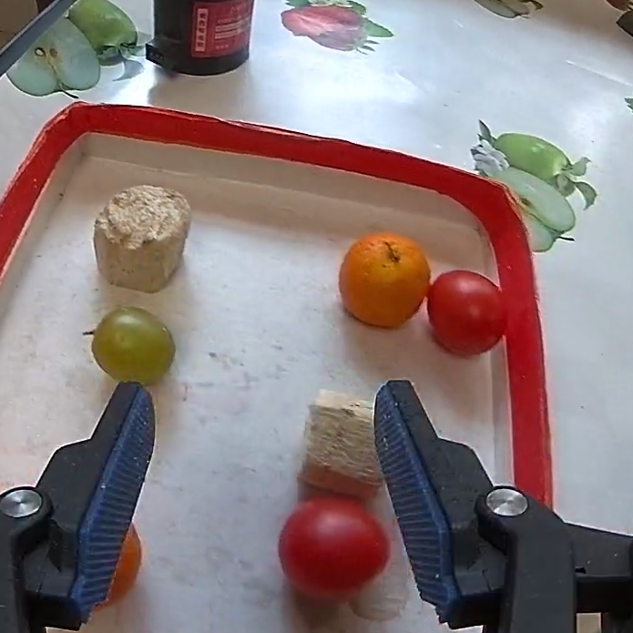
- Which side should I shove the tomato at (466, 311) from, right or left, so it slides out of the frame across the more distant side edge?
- right
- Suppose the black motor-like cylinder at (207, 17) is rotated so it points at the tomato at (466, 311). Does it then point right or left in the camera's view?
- right
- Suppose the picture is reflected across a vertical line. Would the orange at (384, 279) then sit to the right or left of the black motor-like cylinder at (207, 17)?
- left
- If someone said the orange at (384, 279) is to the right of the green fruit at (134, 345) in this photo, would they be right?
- yes
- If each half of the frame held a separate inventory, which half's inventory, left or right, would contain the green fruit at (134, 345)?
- left
